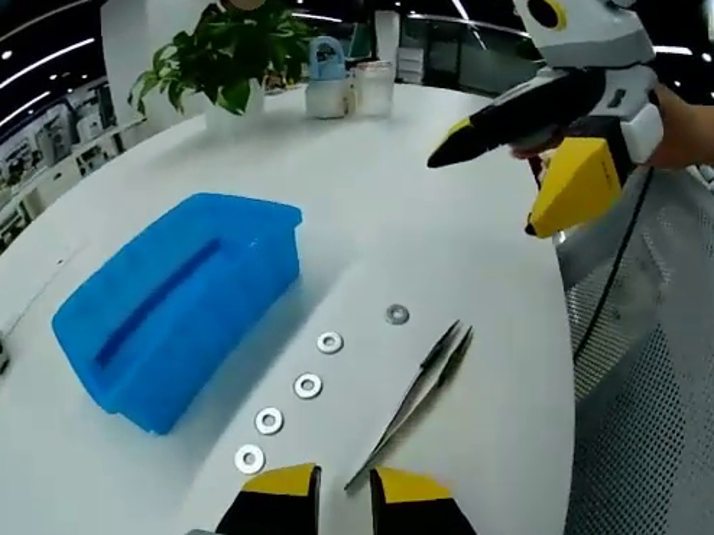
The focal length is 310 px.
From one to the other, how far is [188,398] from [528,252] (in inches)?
11.85

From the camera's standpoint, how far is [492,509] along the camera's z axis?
0.341 ft

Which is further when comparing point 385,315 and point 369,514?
point 385,315

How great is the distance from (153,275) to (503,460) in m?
0.276

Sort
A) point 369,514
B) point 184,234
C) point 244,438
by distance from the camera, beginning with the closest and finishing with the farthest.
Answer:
point 369,514, point 244,438, point 184,234

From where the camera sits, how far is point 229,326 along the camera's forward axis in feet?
0.560

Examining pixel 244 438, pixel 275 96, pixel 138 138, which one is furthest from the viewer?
pixel 138 138

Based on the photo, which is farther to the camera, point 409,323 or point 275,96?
point 275,96

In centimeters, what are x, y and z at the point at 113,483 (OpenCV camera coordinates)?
(-15.1, 12.5, 10.5)

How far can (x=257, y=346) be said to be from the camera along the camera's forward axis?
0.612ft

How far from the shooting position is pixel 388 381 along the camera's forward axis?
6.53 inches

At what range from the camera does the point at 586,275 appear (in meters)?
0.226

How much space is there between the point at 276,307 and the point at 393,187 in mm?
215

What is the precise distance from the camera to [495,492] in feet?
0.364

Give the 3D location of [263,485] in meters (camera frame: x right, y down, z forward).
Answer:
(-0.029, 0.066, 0.073)

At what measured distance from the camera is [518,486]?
111mm

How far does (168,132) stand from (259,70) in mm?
547

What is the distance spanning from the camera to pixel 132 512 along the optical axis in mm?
94

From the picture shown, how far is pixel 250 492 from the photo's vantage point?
6.8 cm

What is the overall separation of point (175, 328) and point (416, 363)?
13.7 cm

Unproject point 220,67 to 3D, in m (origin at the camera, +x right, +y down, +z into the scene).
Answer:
(-0.254, -0.402, 0.456)

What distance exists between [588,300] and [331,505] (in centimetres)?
25.2

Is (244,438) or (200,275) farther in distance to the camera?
(200,275)
